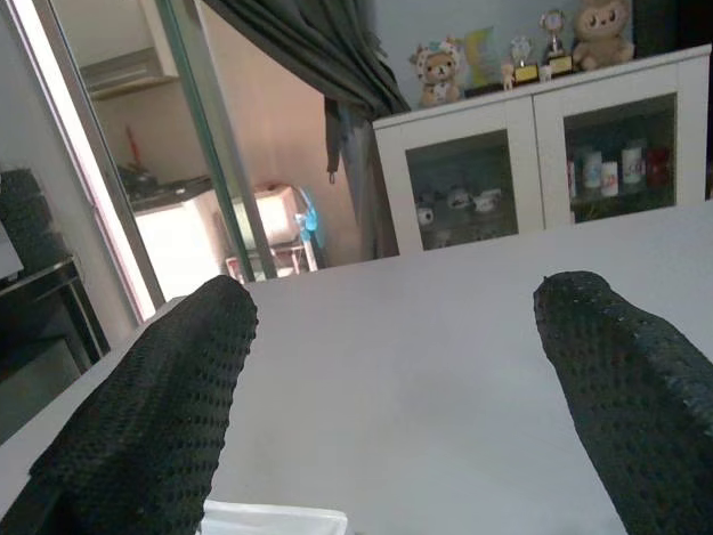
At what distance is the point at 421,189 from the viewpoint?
102.9 cm

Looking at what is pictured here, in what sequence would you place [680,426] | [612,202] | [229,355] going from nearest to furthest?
[680,426] < [229,355] < [612,202]

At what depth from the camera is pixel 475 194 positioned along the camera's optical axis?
1.037 meters

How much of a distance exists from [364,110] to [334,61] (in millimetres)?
139

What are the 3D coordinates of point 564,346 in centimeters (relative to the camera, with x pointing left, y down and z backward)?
(-4.1, 1.6, -9.1)

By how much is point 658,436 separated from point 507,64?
3.971ft

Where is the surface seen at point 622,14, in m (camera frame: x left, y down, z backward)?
(-0.611, -0.583, -1.049)

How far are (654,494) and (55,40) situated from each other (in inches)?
56.93

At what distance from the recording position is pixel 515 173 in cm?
99.3

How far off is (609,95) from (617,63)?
219 millimetres

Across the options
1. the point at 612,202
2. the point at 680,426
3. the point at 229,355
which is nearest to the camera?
the point at 680,426

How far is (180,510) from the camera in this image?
67 mm

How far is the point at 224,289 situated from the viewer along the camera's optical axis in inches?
3.61

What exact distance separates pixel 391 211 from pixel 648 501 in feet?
3.172

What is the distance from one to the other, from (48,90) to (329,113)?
27.10 inches

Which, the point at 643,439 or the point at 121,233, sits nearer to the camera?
the point at 643,439

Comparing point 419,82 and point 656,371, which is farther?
point 419,82

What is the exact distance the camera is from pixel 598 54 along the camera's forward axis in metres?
1.082

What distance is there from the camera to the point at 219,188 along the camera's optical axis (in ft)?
4.209

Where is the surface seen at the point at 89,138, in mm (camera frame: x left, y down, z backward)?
(689, -333, -1186)

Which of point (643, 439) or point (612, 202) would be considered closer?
point (643, 439)

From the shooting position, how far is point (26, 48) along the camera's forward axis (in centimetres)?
108.0

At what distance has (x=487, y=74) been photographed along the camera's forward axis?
1139mm
